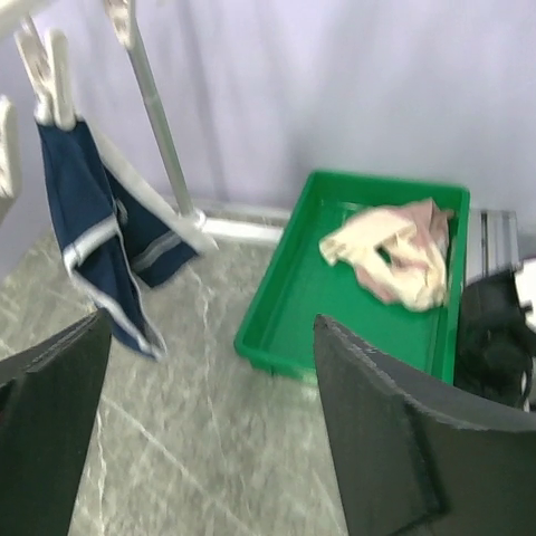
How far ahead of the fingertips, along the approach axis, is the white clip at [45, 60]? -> approx. 16.8 centimeters
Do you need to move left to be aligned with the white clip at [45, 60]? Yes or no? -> yes
